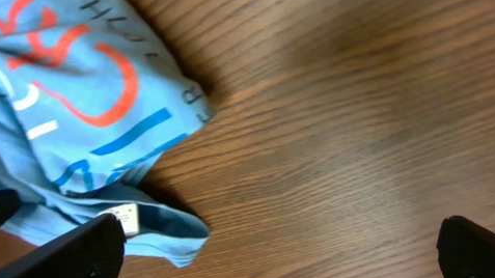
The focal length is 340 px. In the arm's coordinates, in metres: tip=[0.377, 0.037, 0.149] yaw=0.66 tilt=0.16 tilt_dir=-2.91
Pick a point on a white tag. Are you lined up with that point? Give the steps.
White tag: at (125, 211)
Where the gripper would land: (313, 81)
Gap right in the picture ≈ -0.149 m
Gap up in the picture ≈ -0.111 m
Picture right, in the arm's axes = (cos(yaw), sin(yaw)) = (cos(0.66), sin(0.66)) = (0.790, 0.613)
Picture up, in the arm's axes = (-sin(yaw), cos(yaw)) = (-0.613, 0.790)
Move = gap right * picture right + gap up * picture up = -0.149 * (0.790, 0.613) + (-0.111) * (-0.613, 0.790) = (-0.050, -0.179) m
Goal = tip + move = (0.377, 0.037) + (-0.050, -0.179) = (0.327, -0.142) m
Distance to move = sqrt((-0.050)^2 + (-0.179)^2) = 0.186 m
Lined up (within 0.02 m)? 0.186 >= 0.02, so no
